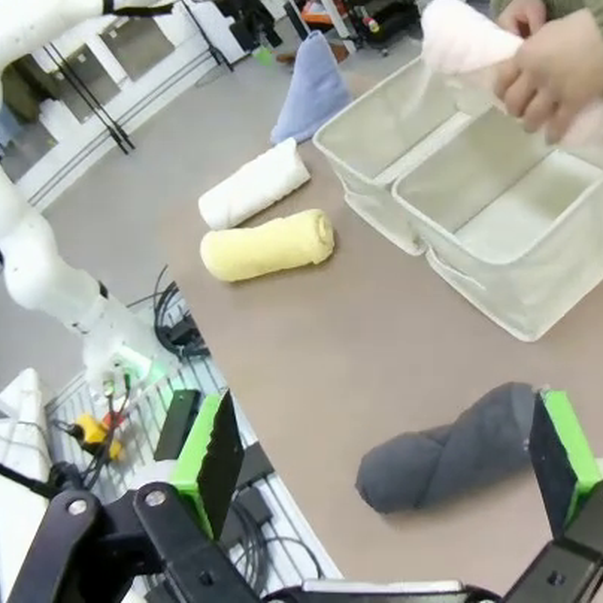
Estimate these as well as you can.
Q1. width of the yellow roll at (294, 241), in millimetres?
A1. 72

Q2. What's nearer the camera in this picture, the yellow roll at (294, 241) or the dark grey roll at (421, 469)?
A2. dark grey roll

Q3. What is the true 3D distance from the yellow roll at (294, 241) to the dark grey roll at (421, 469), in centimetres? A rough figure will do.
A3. 42

